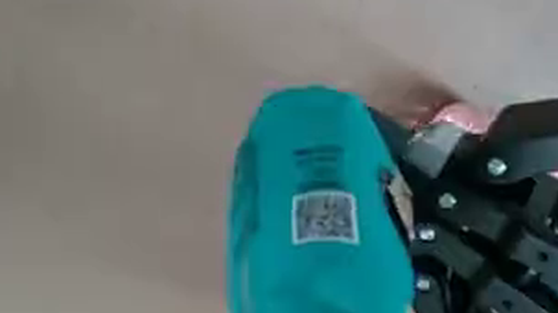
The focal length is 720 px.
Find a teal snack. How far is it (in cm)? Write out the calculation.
Position in the image: (321, 271)
Edges: (229, 301), (411, 301)
Size in pixels = 411 - 229 = 182 px
True size ≈ 4.2 cm
Depth = focal length × true size / size in pixels = 720 × 4.2 / 182 = 16.6 cm
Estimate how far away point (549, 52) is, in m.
0.761
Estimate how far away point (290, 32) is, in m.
0.604
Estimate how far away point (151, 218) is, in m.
0.638
